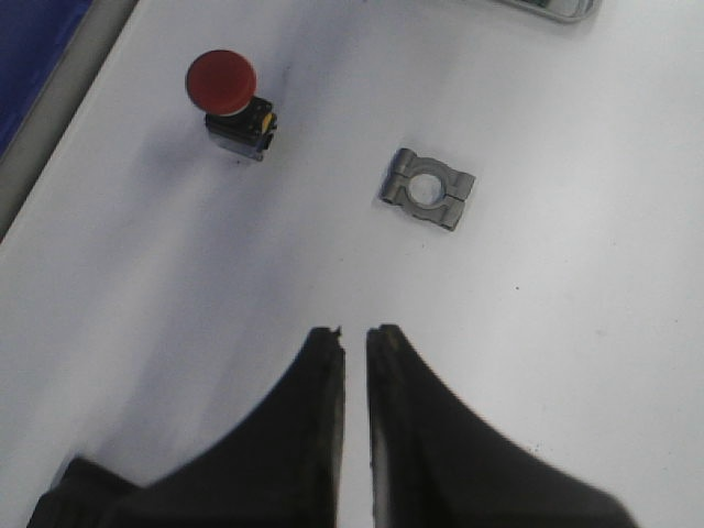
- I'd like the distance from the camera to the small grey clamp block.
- 0.345 m
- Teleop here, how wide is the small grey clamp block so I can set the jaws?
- 0.052 m
